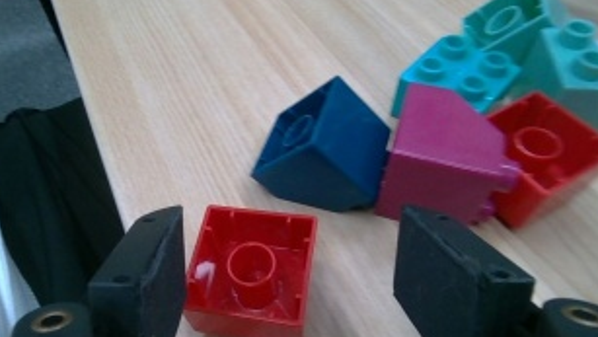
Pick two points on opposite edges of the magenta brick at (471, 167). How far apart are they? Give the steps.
Actual span ≈ 3.5 cm
Endpoints: (391, 146), (516, 179)
Span in pixels = sqrt((516 - 391)^2 + (179 - 146)^2) = 129 px
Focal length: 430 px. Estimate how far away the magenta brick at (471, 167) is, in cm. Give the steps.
Distance = focal length * actual span / span in pixels = 430 * 3.5 / 129 = 11.7 cm
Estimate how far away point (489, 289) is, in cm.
6.6
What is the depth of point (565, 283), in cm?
12.6
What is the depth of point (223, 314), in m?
0.098
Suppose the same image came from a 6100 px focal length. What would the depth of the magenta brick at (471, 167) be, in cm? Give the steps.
Distance = focal length * actual span / span in pixels = 6100 * 3.5 / 129 = 165.5 cm
